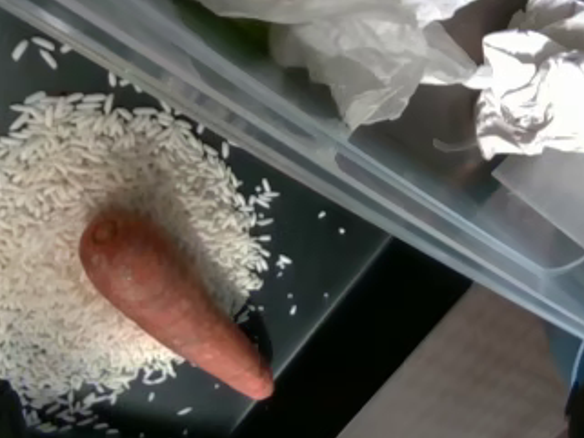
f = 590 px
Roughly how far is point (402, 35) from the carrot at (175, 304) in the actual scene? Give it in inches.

I get 4.3 in.

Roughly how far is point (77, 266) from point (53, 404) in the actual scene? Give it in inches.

I get 2.9 in.

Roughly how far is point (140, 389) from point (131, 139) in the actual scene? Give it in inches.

I get 4.7 in.

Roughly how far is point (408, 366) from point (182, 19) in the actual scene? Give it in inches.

I get 6.6 in.

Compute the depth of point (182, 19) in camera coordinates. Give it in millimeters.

Around 159 mm.

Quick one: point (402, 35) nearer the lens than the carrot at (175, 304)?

yes

